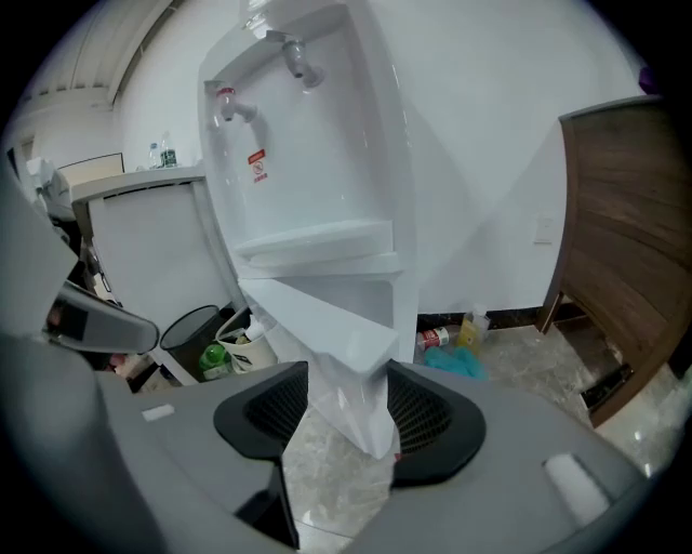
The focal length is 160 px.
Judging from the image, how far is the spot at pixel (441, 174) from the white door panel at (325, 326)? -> 44.5 centimetres.
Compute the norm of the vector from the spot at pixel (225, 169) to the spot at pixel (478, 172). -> 53.9 centimetres.
